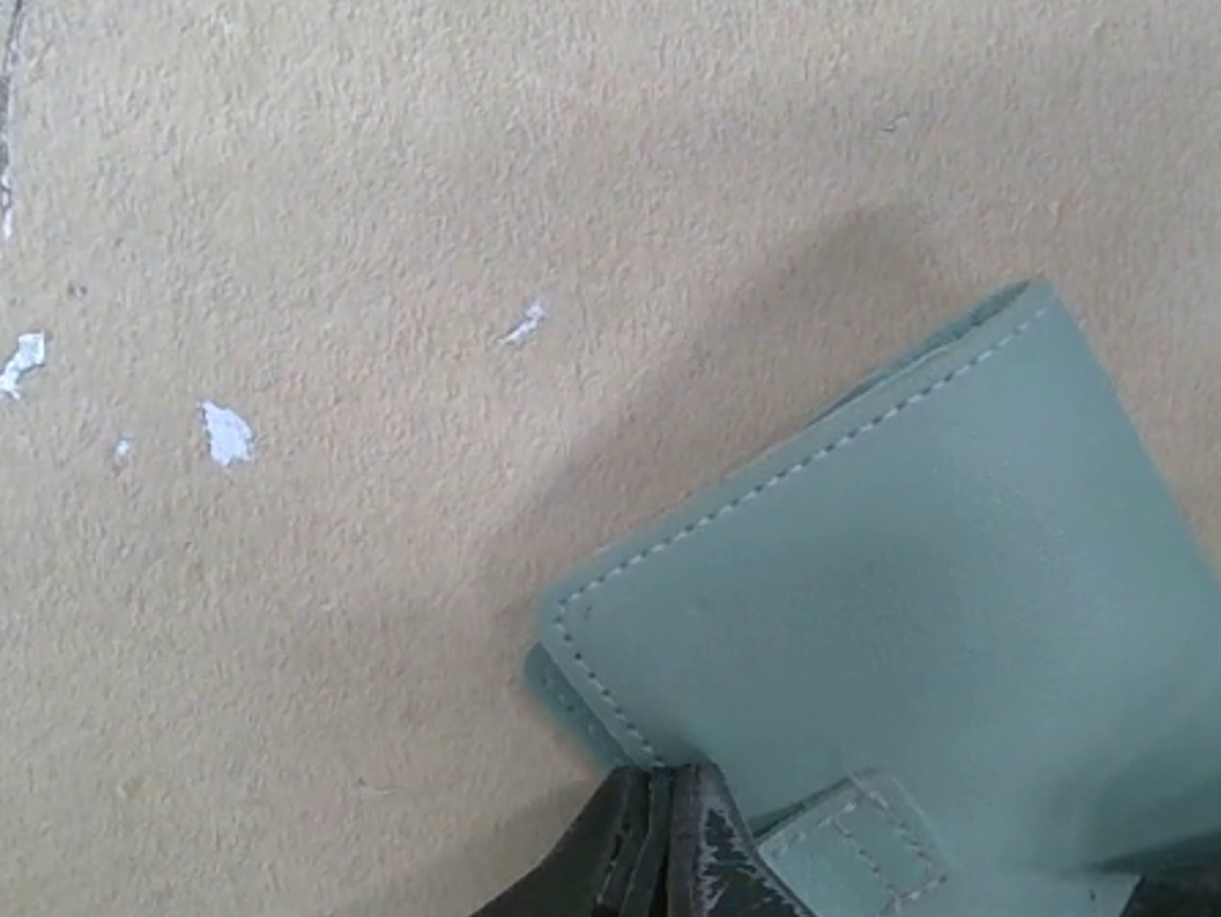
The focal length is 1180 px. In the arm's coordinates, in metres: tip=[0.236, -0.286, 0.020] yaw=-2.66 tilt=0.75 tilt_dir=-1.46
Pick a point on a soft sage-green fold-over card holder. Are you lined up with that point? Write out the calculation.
Soft sage-green fold-over card holder: at (921, 625)
Going straight down, the gripper lands at: (647, 768)
Error right in the picture ≈ 0.029 m
Error up in the picture ≈ 0.022 m
Picture right, in the arm's axes = (cos(yaw), sin(yaw)) = (cos(-2.66), sin(-2.66)) = (-0.886, -0.463)
Picture up, in the arm's axes = (-sin(yaw), cos(yaw)) = (0.463, -0.886)
Move = error right * picture right + error up * picture up = 0.029 * (-0.886, -0.463) + 0.022 * (0.463, -0.886) = (-0.016, -0.033) m
New position = tip + move = (0.236, -0.286) + (-0.016, -0.033) = (0.220, -0.319) m
Distance to move = sqrt((-0.016)^2 + (-0.033)^2) = 0.037 m
Lined up (within 0.02 m)? 0.037 >= 0.02, so no
